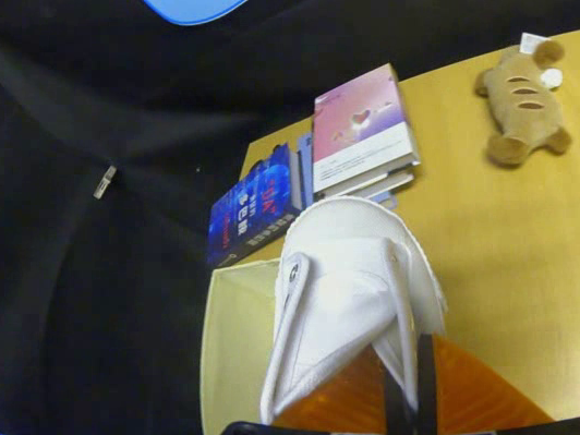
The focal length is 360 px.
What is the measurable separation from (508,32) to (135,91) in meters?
0.864

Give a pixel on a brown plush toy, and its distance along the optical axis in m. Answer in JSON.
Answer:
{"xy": [523, 105], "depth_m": 0.374}

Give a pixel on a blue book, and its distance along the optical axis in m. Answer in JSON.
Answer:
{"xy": [254, 204], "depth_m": 0.648}

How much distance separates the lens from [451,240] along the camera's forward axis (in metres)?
0.435

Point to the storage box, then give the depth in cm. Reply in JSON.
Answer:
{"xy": [236, 347], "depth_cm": 44.2}

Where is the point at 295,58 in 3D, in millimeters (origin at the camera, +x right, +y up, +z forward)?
(-10, 372, 680)

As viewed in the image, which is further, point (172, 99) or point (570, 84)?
point (172, 99)

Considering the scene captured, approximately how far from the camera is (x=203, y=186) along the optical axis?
1.025 metres

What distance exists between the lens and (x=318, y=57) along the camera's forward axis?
670 millimetres

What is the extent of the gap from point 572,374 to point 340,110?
1.790 ft

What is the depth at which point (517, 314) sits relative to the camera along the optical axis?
1.085 ft

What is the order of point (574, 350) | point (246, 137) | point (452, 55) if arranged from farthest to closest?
point (246, 137), point (452, 55), point (574, 350)

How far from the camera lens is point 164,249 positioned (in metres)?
0.950

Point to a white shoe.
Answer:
(340, 286)

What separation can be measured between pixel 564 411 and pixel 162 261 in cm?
93.5

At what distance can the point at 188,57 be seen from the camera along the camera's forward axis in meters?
0.698

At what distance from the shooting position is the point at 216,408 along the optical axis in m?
0.372

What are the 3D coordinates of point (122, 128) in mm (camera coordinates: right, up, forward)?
(-473, 252, 867)

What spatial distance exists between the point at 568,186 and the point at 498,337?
0.775ft

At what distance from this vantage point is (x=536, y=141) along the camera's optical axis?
1.181ft

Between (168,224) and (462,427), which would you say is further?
(168,224)
